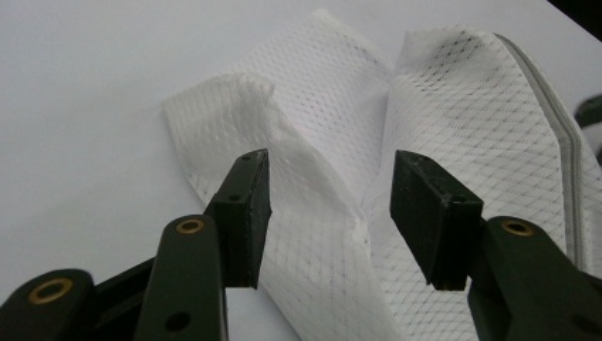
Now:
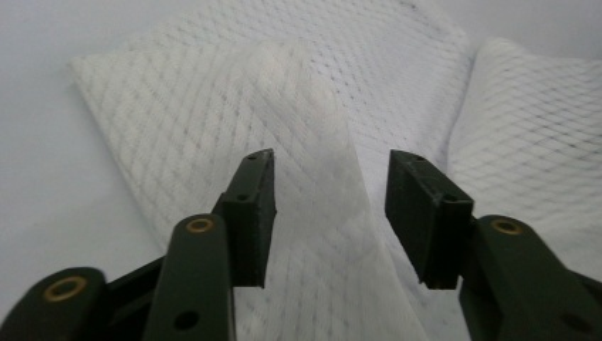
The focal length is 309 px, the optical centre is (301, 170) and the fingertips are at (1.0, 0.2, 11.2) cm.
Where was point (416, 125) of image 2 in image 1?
[369, 152]
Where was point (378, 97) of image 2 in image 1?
[347, 127]
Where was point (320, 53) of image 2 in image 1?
[311, 94]
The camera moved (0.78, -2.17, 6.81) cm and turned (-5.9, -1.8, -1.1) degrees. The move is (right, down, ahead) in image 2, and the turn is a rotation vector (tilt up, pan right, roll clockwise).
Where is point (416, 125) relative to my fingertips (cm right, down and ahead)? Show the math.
Match in image 1: (369, 152)
Lens distortion: too large to triangulate
Estimated depth ≈ 16.5 cm
Right of the camera = (x − centre x) × depth / focal length = (416 − 301) × 16.5 / 309 = 6.1 cm
Down from the camera = (y − centre y) × depth / focal length = (125 − 170) × 16.5 / 309 = -2.4 cm
Offset = (right, down, depth) − fingertips = (6.1, -2.4, 16.5) − (1.0, 0.2, 11.2) = (5.1, -2.6, 5.3) cm
Between the fingers? no
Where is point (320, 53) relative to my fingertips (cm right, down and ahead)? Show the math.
Match in image 1: (311, 94)
Lens distortion: small
Corrected for the turn = (311, 94) rotated by (5.9, 1.8, 1.1) degrees = (323, 59)
Disparity in y = 59 − 53 = 6 px, too small to triangulate
Estimated depth ≈ 16.2 cm
Right of the camera = (x − centre x) × depth / focal length = (320 − 301) × 16.2 / 309 = 1.0 cm
Down from the camera = (y − centre y) × depth / focal length = (53 − 170) × 16.2 / 309 = -6.1 cm
Offset = (right, down, depth) − fingertips = (1.0, -6.1, 16.2) − (1.0, 0.2, 11.2) = (0.0, -6.3, 5.0) cm
Between the fingers? no
